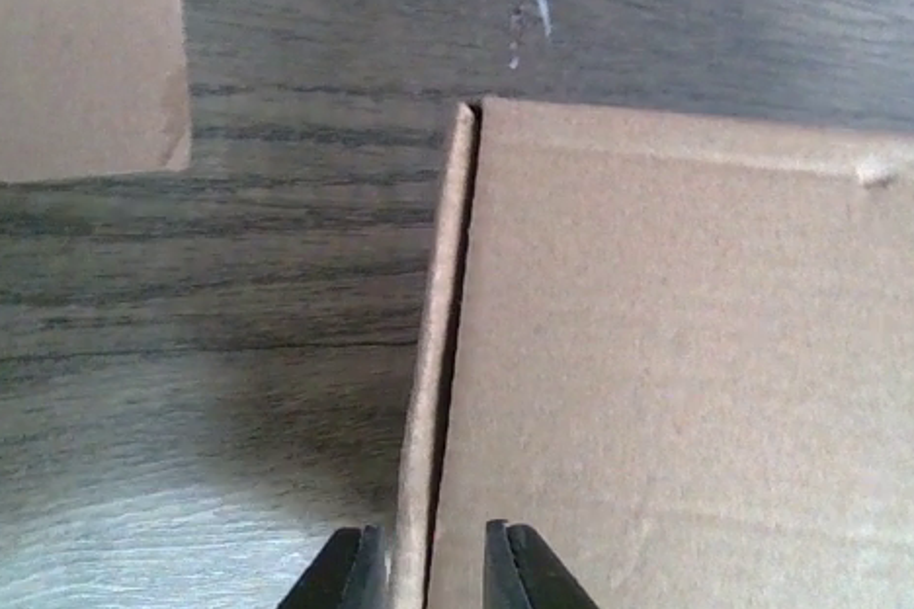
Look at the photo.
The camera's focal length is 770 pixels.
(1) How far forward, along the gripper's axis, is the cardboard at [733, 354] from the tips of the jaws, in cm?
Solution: The cardboard at [733, 354] is 2.1 cm ahead.
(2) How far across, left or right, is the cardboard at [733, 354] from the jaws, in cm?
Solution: 4.1 cm to the right, more or less.
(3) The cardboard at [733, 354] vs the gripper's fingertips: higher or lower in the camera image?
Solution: In the camera image, the cardboard at [733, 354] appears higher than the gripper's fingertips.
